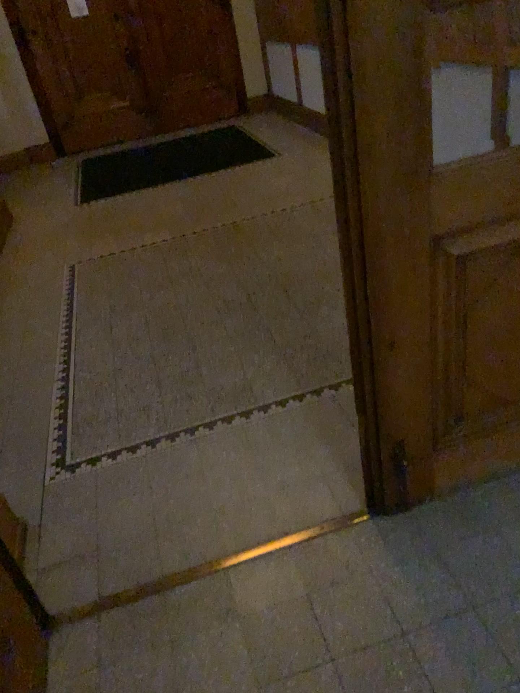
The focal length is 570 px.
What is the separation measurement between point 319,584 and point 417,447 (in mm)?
495

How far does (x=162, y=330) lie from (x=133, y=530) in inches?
53.4

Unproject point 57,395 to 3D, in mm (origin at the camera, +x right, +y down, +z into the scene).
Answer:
(-967, 270, 2748)

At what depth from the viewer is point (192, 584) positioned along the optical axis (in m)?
1.73

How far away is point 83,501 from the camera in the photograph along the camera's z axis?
2.12 meters

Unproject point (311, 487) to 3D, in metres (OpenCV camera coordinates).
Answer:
(0.18, 0.51, 1.98)

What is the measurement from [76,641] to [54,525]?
1.64ft

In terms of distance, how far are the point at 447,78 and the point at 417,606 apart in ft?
10.9

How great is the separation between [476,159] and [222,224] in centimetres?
315

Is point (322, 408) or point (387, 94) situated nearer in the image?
point (387, 94)

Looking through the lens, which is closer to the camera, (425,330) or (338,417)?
(425,330)

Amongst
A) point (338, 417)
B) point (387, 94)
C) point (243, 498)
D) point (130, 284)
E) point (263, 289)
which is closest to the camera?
point (387, 94)

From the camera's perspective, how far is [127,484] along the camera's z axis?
2.15 metres

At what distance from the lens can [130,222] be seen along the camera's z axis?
4.86 metres

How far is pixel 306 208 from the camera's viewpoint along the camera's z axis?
14.2 feet

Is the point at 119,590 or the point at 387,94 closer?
the point at 387,94

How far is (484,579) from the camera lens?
5.19 ft

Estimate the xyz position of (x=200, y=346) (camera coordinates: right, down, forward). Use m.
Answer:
(-0.29, 0.04, 2.90)

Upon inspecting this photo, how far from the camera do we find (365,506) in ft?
6.11

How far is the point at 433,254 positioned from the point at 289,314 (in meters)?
1.64

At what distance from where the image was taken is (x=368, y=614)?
1.55 metres

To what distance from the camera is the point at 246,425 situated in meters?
2.34

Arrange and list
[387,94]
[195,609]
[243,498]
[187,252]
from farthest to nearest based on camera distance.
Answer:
[187,252]
[243,498]
[195,609]
[387,94]
